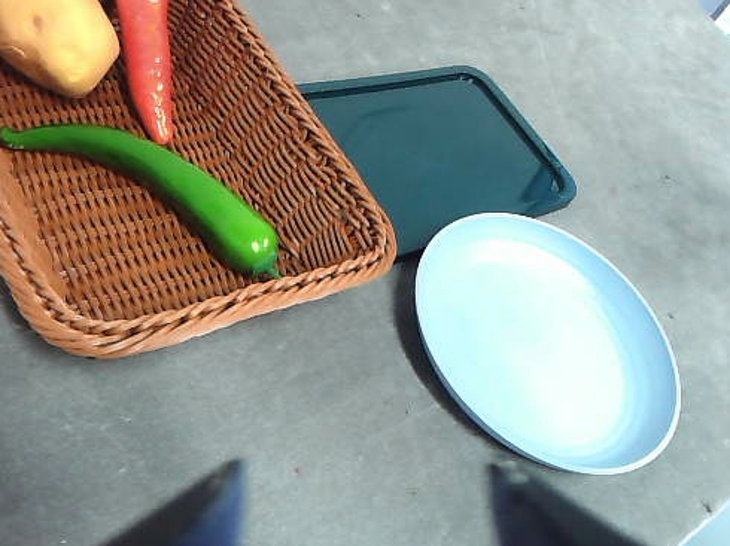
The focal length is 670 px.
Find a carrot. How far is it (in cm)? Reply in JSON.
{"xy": [145, 52], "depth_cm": 40.5}
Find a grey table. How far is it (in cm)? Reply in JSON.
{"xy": [328, 432], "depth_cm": 36.9}
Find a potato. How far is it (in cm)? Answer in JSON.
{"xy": [45, 33], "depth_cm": 36.5}
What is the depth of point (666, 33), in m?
0.829
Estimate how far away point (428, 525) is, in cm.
36.1
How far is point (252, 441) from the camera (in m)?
0.350
